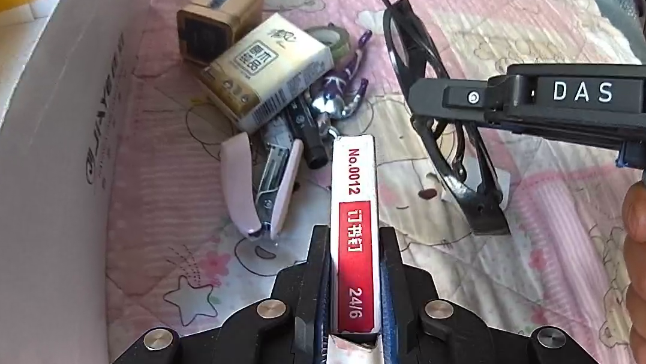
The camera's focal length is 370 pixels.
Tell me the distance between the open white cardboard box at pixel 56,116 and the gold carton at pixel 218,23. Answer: 13.5 centimeters.
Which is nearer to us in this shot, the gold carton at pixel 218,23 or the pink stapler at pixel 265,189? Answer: The pink stapler.
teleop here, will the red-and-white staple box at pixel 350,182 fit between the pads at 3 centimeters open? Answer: Yes.
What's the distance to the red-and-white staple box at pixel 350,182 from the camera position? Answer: 11.7 centimeters.
